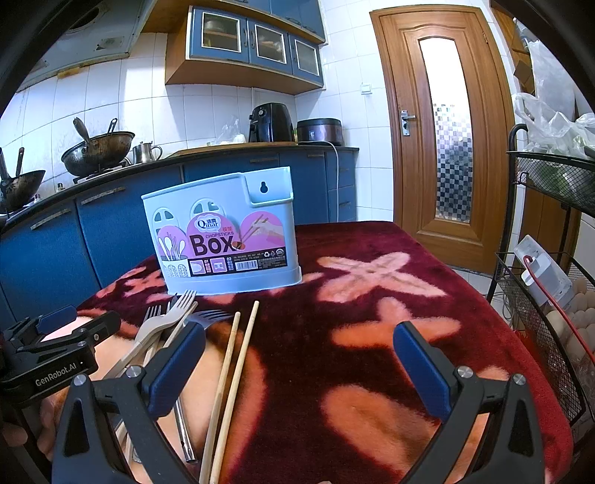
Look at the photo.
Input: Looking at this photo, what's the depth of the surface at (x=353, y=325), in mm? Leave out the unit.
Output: 187
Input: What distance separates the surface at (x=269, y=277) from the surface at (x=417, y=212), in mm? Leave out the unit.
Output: 1433
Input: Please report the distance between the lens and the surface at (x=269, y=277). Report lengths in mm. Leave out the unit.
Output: 272
